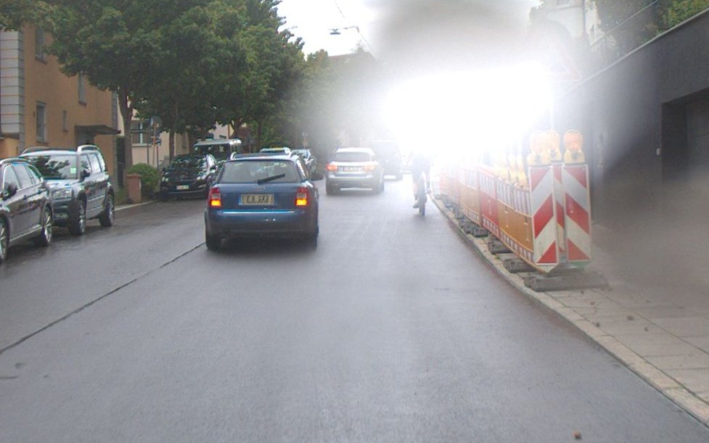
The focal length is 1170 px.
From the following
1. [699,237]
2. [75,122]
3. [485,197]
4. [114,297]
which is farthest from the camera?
[75,122]

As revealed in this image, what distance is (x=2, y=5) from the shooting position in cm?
2146

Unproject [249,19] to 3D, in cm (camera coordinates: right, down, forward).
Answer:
(-483, -889, 5343)

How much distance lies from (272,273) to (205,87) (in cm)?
3426

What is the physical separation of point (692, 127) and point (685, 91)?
99cm

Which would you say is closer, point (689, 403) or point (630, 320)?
point (689, 403)

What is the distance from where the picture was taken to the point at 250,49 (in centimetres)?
4800

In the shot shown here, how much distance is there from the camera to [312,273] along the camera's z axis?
47.4 ft

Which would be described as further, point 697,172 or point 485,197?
point 485,197

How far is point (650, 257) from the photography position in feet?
51.4

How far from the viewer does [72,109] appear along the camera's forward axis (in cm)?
4448

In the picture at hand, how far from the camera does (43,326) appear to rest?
10.3 m

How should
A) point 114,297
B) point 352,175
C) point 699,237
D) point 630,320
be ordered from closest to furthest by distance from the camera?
point 630,320, point 114,297, point 699,237, point 352,175

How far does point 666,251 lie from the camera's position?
16.0 m

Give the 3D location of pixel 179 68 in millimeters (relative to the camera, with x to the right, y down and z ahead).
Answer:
(-6475, -5414, 43069)

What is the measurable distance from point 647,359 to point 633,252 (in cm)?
788

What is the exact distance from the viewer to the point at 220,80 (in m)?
47.5

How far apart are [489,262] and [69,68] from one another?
24.4 m

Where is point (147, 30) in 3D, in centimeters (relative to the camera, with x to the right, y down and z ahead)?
(-688, -605, 3855)

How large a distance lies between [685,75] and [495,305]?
18.0 ft

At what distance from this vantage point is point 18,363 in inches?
324

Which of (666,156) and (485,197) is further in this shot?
(485,197)

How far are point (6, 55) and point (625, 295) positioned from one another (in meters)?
31.0
